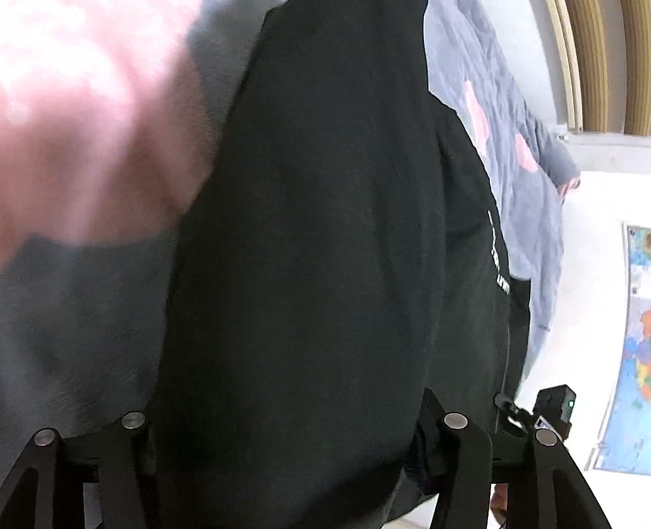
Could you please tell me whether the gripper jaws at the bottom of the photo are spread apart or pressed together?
Spread apart
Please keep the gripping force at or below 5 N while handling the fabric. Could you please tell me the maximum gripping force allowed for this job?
5 N
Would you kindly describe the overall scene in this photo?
A dark piece of clothing lies across soft grey fabric with pink patches, seen at a tilted angle. Black gripper parts with round metal fasteners show along the bottom edge. On the right there is a white wall with a colourful map-like poster, and some yellowish-brown vertical folds appear near the top corner.
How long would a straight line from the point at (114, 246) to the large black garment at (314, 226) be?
7 cm
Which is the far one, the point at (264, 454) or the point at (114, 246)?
The point at (114, 246)
